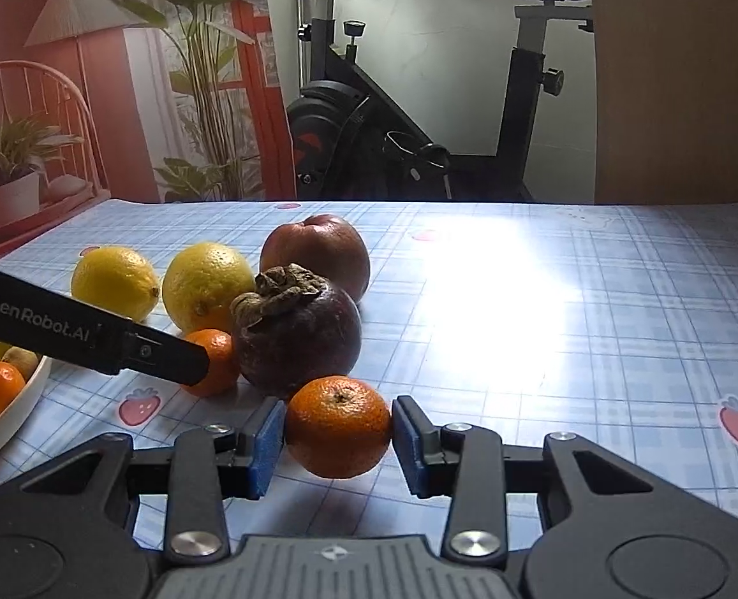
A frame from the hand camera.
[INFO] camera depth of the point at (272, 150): 1.11 m.
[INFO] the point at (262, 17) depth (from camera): 0.97 m.
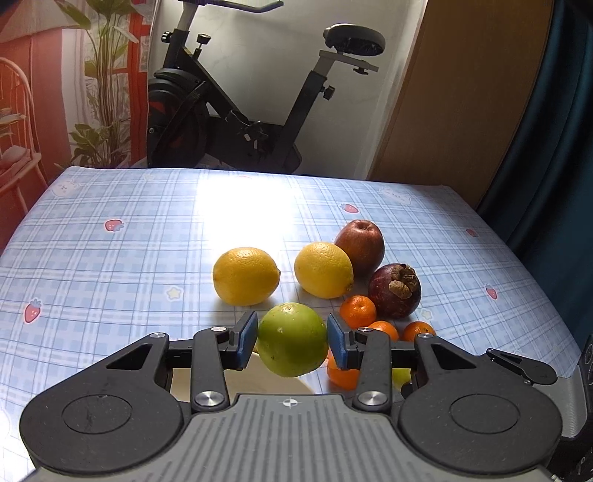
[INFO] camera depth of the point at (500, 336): 0.27 m.
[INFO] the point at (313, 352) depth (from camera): 0.13 m.
